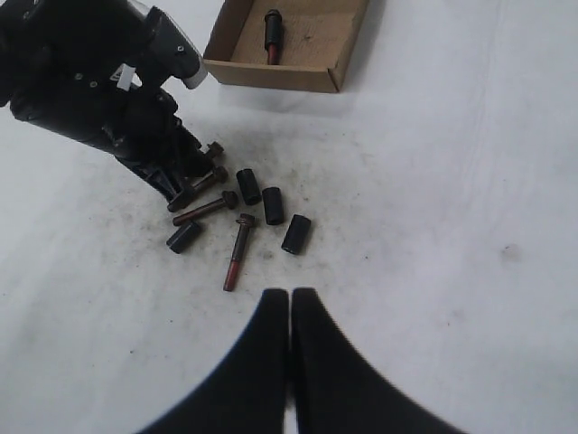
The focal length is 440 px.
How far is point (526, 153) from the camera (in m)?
0.375
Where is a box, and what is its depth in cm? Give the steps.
Pixel: (321, 27)
Endpoints: (208, 46), (353, 46)
Apparent span = 353 − 208 = 145 px
Real span ≈ 16.3 cm
Distance = focal length × real span ÷ apparent span = 440 × 16.3 ÷ 145 = 49.5 cm
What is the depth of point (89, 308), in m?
0.463
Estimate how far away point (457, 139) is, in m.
0.399
